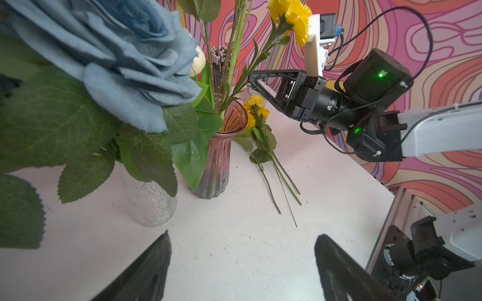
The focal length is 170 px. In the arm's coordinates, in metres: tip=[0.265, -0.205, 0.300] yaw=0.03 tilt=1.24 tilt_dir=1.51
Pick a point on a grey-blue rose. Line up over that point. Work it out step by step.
Grey-blue rose: at (122, 45)
Spot straight below the gripper: (199, 294)
Gap right in the image ≈ -0.071 m
Gap up in the image ≈ 0.051 m
Image right, in the arm's axes = (cos(yaw), sin(yaw)) = (cos(0.03), sin(0.03)) = (1.000, 0.030)
Image up, in the arm's axes = (-sin(yaw), cos(yaw)) = (-0.030, 1.000)
Move = gap right * image right + gap up * image up = -0.071 * (1.000, 0.030) + 0.051 * (-0.030, 1.000) = (-0.073, 0.049) m
Goal = tip + move = (0.265, -0.205) + (-0.073, 0.049) = (0.192, -0.156) m
Distance to move = sqrt((-0.073)^2 + 0.049^2) = 0.088 m
Lined up before the move (within 0.02 m)? 0.088 >= 0.02, so no
